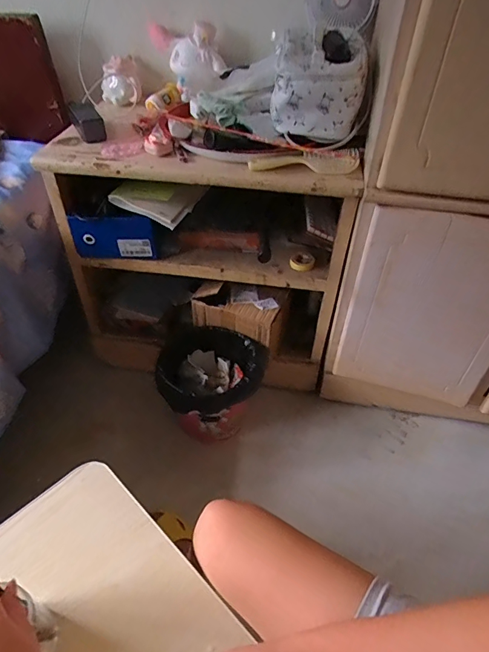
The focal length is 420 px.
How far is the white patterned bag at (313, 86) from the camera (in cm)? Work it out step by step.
Edges: (322, 30), (322, 142)
Actual size ≈ 22.1 cm
Size in the image = 142 - 30 = 112 px
Depth = focal length · actual size / size in the image = 420 · 22.1 / 112 = 82.9 cm
